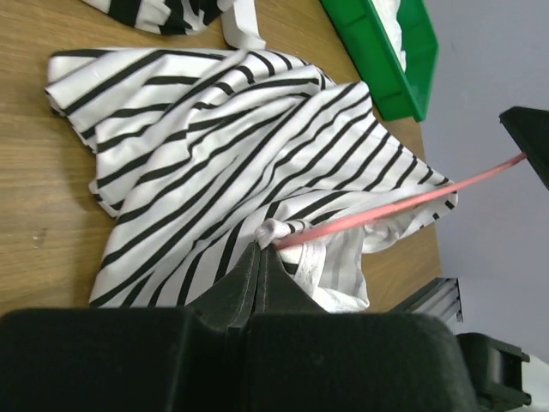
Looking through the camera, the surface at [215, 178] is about 0.235 m away.
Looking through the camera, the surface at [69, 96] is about 0.185 m away.
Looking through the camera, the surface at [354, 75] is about 0.502 m away.
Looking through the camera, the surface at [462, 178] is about 0.681 m away.
